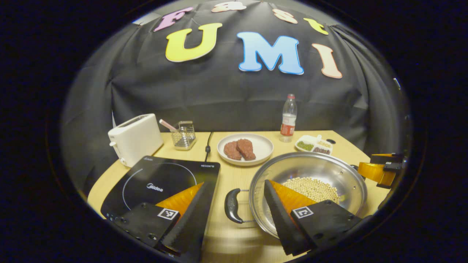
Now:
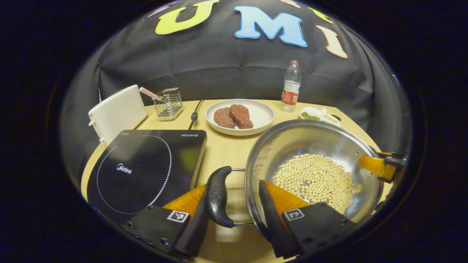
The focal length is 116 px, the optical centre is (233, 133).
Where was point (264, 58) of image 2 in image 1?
[265, 94]
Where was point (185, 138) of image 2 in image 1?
[204, 168]
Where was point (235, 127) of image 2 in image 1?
[241, 159]
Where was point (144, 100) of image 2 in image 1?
[160, 128]
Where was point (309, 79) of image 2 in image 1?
[306, 108]
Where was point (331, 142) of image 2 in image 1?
[319, 167]
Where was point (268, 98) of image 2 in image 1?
[269, 129]
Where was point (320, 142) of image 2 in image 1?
[309, 168]
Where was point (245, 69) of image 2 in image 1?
[249, 104]
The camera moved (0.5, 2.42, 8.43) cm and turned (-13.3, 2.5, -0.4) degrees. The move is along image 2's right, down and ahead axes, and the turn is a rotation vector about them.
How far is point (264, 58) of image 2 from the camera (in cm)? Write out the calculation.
Match in image 1: (265, 94)
Lens distortion: too large to triangulate
Depth by eye ≈ 39.0 cm
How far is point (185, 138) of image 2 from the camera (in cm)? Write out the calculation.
Match in image 1: (204, 168)
Lens distortion: too large to triangulate
Depth by eye ≈ 21.3 cm
